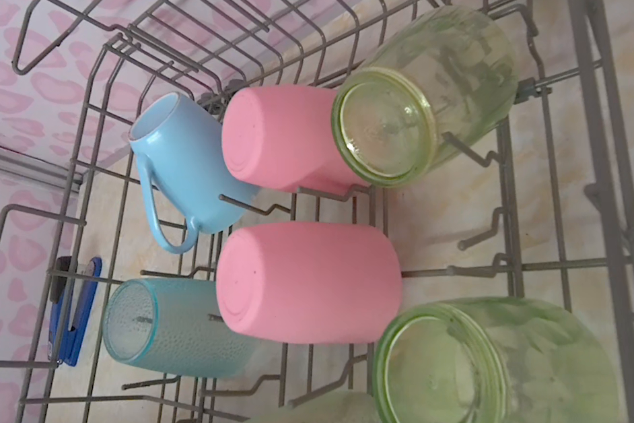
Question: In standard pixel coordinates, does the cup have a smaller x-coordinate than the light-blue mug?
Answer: no

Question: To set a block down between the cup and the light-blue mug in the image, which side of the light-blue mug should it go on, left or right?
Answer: right

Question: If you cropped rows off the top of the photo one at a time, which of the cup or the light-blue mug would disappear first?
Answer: the light-blue mug

